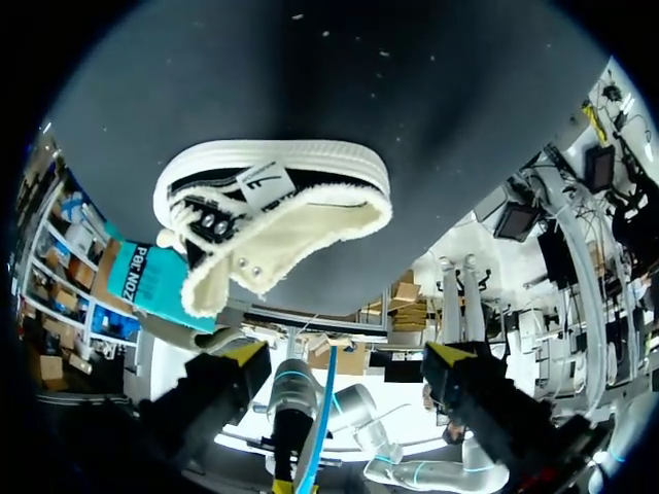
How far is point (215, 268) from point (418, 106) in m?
0.213

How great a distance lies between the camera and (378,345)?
2.622 meters

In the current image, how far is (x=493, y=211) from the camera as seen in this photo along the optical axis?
2.540 feet

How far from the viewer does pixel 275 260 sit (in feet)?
0.651

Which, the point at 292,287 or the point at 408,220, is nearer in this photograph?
the point at 408,220

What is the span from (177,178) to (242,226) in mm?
114

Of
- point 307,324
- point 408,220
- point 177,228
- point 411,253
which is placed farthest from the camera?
point 307,324

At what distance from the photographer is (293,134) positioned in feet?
0.500

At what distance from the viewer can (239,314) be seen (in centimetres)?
192.1

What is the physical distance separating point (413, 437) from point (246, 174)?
12.856 ft

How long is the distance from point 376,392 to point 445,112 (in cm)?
345.4

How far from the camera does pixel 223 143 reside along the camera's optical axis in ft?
0.501

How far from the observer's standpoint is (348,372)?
66.26 inches

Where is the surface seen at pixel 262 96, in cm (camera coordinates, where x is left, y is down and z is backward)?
(6.1, -12.5, -11.7)

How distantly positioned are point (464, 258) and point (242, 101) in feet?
6.873

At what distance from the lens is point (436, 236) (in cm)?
26.7

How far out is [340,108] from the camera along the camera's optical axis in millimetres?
129

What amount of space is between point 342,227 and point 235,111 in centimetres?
14.4

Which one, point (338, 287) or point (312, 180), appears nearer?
point (312, 180)

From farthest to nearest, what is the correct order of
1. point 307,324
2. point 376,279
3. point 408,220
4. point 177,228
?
point 307,324 > point 376,279 > point 408,220 > point 177,228

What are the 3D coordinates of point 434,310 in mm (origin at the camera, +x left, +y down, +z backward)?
(-1320, 692, -2918)

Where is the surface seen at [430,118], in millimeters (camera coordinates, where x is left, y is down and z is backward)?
(-66, -109, -127)

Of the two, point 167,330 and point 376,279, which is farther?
point 167,330
